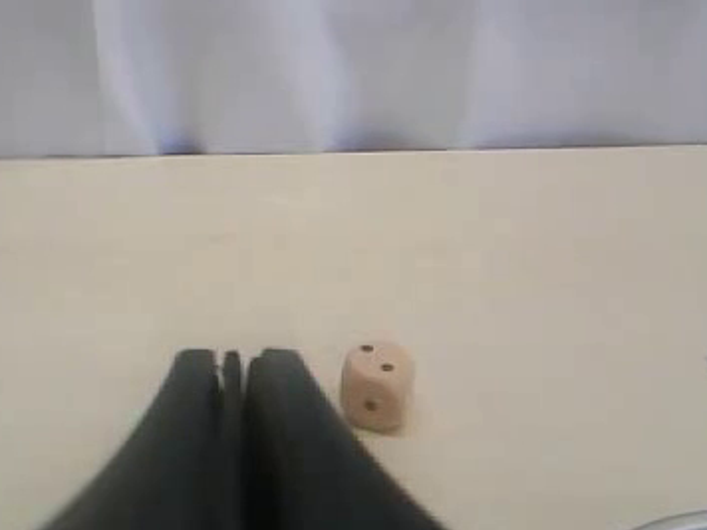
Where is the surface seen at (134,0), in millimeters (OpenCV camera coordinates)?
(-143, -172, 619)

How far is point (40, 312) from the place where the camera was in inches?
20.12

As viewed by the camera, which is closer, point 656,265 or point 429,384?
point 429,384

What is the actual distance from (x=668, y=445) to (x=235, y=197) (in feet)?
1.001

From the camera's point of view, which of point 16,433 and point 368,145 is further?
point 368,145

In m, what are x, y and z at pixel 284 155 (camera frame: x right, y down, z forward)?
(-0.048, -0.078, 0.690)

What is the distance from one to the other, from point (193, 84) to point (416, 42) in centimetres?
15.4

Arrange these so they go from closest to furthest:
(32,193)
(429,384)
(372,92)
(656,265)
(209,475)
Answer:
(209,475), (429,384), (656,265), (32,193), (372,92)

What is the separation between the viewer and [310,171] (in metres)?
0.670

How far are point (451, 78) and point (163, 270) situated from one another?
10.02 inches

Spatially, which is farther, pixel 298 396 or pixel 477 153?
pixel 477 153

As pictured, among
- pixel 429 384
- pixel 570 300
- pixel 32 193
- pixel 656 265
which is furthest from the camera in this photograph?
pixel 32 193

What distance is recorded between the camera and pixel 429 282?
55.2 cm

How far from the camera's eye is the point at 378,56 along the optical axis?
66.3cm

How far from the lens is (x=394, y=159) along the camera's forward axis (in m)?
0.689

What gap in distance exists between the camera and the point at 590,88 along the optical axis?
0.695 meters

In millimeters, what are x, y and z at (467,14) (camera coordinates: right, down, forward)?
(76, -167, 655)

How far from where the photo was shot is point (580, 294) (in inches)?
21.57

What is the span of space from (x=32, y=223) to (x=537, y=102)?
1.163ft

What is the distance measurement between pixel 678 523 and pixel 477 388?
0.458 ft

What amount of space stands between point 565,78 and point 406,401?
33.7cm

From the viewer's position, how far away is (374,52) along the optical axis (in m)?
0.662

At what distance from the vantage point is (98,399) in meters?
0.453
